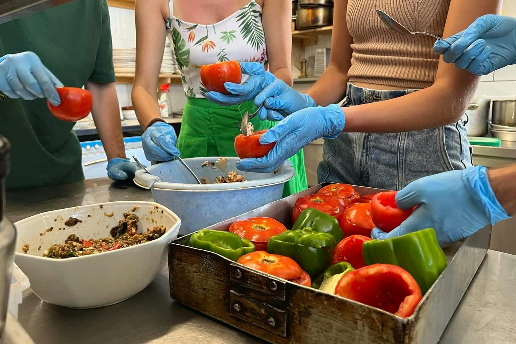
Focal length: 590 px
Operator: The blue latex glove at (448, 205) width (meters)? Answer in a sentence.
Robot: The width of the blue latex glove at (448, 205) is 0.087 meters.
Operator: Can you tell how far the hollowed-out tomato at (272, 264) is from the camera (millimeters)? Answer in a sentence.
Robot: The distance from the camera to the hollowed-out tomato at (272, 264) is 650 millimeters.
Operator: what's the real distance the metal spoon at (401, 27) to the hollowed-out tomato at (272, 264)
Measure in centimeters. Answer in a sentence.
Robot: A string stretched from the metal spoon at (401, 27) to the hollowed-out tomato at (272, 264) would measure 51.3 centimeters.
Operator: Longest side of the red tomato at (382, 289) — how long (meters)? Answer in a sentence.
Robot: Measured end to end, the red tomato at (382, 289) is approximately 0.087 meters.
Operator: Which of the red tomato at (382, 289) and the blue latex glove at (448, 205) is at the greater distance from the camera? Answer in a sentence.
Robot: Of the red tomato at (382, 289) and the blue latex glove at (448, 205), the one farther from the camera is the blue latex glove.
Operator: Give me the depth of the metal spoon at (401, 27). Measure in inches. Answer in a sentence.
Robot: The metal spoon at (401, 27) sits 38.0 inches from the camera.
